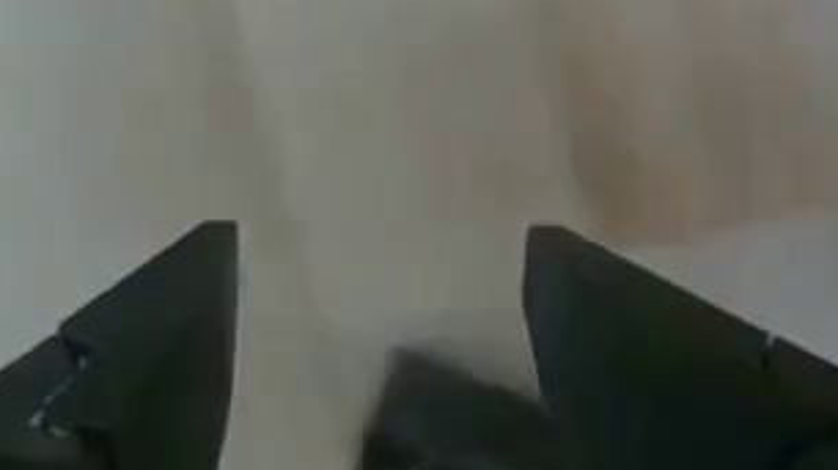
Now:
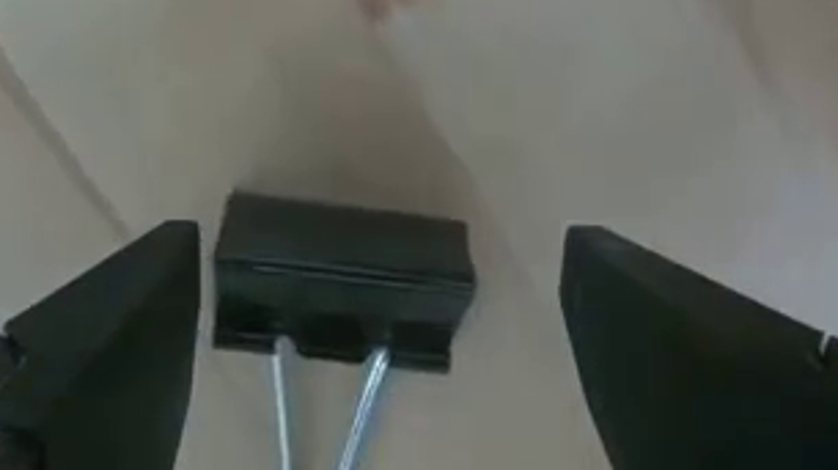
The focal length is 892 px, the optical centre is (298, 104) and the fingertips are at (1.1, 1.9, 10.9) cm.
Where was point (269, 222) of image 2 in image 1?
[418, 378]
